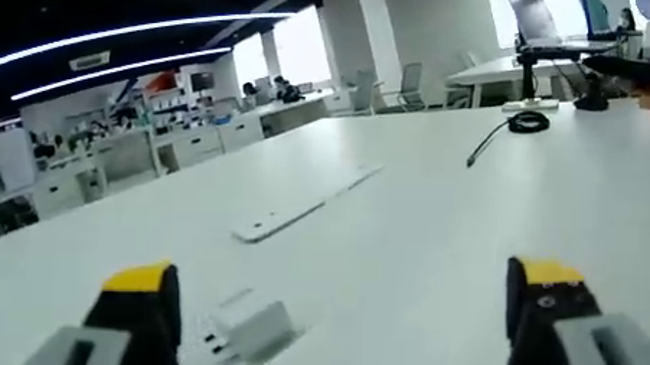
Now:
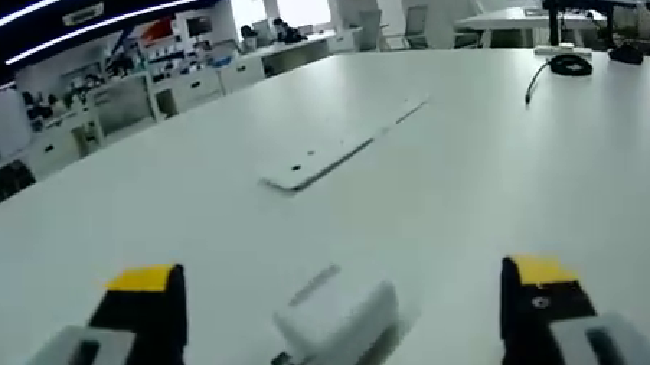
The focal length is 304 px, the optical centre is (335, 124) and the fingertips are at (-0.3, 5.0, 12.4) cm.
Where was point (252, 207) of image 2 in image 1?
[219, 253]
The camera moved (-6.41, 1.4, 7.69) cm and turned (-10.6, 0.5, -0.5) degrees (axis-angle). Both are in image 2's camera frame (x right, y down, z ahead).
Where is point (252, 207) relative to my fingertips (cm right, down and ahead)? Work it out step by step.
Same point in image 1: (219, 253)
Lens distortion: too large to triangulate
Estimated depth ≈ 26.4 cm
Right of the camera ≈ -7.6 cm
Down from the camera ≈ 7.6 cm
From the fingertips = (right, down, depth) − fingertips = (-7.6, 7.6, 26.4) − (-0.3, 5.0, 12.4) = (-7.3, 2.6, 14.0) cm
Would the fingertips close on that exact spot? no
